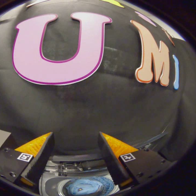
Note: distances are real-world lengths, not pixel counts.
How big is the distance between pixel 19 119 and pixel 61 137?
0.173 m

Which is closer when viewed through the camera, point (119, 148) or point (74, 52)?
point (119, 148)

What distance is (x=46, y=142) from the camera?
90 millimetres

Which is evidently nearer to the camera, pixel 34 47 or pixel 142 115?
pixel 34 47

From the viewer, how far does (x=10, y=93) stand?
17.3cm

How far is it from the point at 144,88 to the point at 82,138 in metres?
0.314

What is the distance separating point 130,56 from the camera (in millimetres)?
232

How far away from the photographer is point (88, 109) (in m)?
0.264

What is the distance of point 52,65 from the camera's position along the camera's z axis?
0.188 m

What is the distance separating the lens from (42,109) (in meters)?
0.224

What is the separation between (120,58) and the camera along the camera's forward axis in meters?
0.228

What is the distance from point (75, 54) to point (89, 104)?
16.3cm

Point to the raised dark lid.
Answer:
(77,158)

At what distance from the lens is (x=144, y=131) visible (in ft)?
1.356

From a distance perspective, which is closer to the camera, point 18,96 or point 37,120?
point 18,96

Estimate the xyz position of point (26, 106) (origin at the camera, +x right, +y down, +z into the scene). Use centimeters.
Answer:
(-21.4, 2.8, 20.5)

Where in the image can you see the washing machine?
(51, 183)

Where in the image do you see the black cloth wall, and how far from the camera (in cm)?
(71, 109), 24.9 cm

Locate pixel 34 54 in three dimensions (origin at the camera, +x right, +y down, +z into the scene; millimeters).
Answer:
(-154, -136, 162)

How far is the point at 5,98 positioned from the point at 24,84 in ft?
0.335
